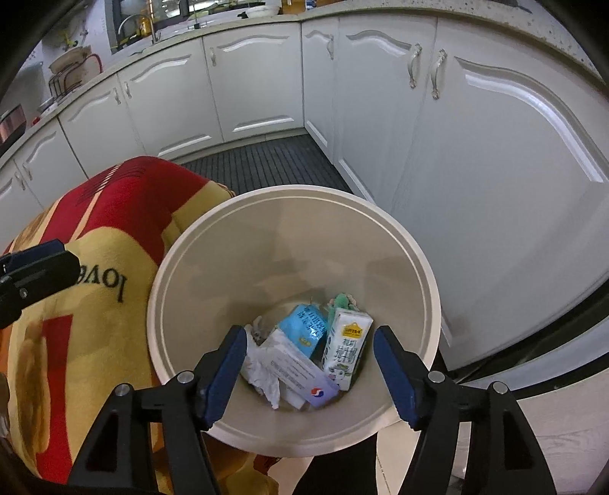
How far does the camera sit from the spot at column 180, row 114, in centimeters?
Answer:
88.5 cm
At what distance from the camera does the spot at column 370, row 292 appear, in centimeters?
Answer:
30.8 cm
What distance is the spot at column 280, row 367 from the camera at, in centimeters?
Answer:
29.9 cm
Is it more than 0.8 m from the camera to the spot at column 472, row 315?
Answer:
no
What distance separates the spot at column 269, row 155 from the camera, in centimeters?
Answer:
110.1 cm
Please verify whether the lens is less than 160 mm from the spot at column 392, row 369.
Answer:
yes
